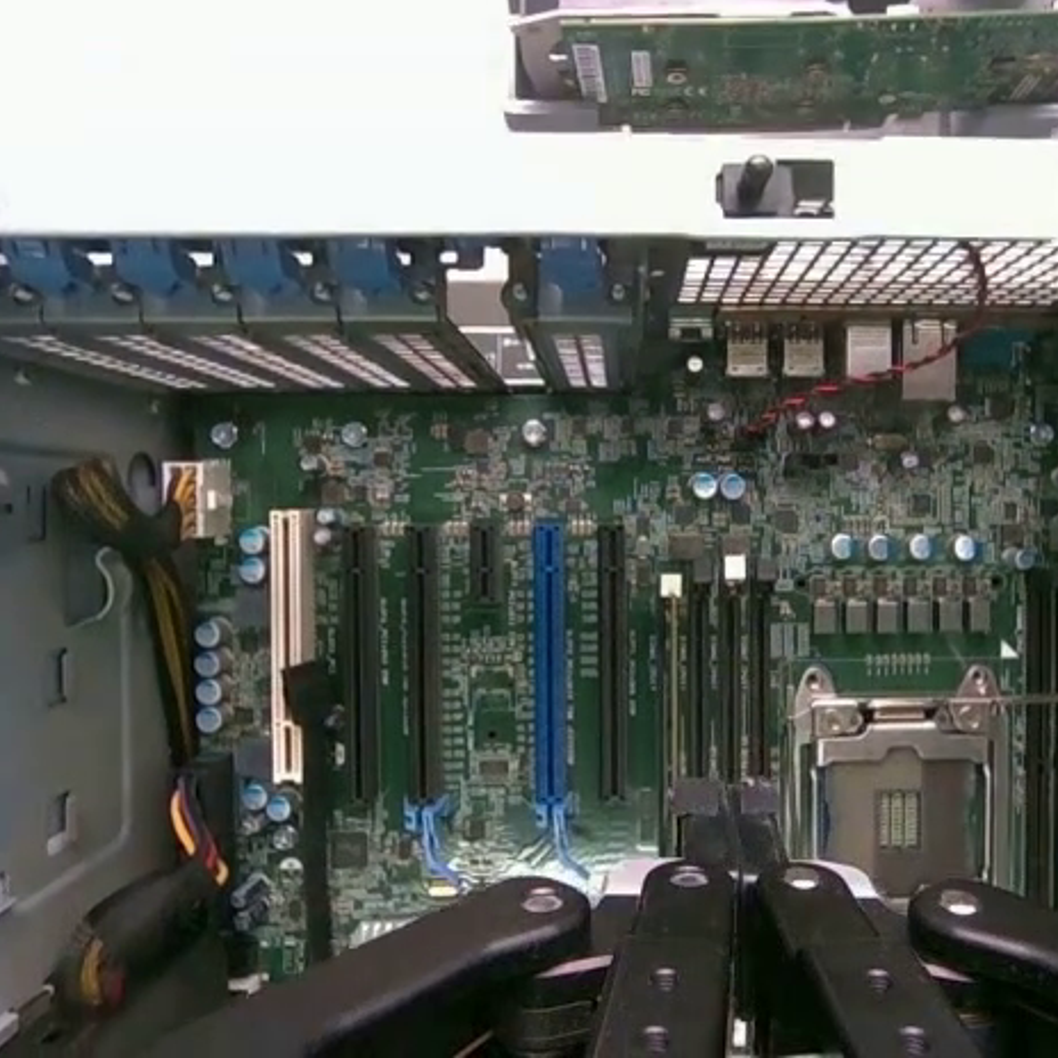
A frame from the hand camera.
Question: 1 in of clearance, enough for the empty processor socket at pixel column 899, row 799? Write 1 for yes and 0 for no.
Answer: 0

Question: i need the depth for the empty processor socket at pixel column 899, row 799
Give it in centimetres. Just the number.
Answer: 29.8

